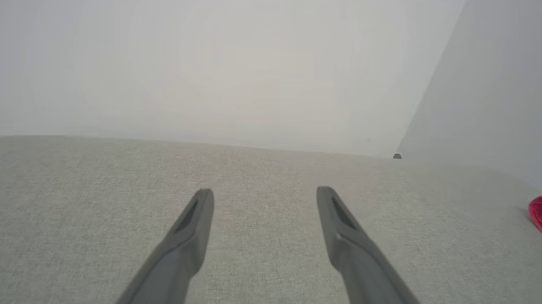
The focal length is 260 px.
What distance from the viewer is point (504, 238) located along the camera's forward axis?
1.085 feet

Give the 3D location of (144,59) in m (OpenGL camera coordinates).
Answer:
(-0.264, 0.195, -0.531)

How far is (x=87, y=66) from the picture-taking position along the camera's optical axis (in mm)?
517

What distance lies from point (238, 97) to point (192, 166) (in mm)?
288

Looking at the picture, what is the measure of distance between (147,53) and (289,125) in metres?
0.361

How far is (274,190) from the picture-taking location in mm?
334

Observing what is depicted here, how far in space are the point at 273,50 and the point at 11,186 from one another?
49.5cm

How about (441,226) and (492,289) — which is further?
(441,226)

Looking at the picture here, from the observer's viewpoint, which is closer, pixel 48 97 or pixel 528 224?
pixel 528 224

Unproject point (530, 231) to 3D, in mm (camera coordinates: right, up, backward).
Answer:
(372, -115, -358)

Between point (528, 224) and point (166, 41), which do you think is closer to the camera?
point (528, 224)

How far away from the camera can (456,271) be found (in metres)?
0.268

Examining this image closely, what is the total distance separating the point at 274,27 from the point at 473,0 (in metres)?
0.466

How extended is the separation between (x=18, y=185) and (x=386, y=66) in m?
0.718

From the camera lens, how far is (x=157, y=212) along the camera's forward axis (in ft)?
0.898

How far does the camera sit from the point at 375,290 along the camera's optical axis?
6.3cm

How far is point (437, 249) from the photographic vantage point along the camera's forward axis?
0.290 meters

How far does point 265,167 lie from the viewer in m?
0.385

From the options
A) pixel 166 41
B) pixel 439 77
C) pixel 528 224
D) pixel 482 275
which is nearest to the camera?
pixel 482 275

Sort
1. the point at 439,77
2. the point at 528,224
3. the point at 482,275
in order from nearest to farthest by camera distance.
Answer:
the point at 482,275 < the point at 528,224 < the point at 439,77

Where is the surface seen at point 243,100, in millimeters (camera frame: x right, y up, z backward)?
(-65, 123, -614)

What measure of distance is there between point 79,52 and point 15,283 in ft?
1.556

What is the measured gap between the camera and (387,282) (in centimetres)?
6.3
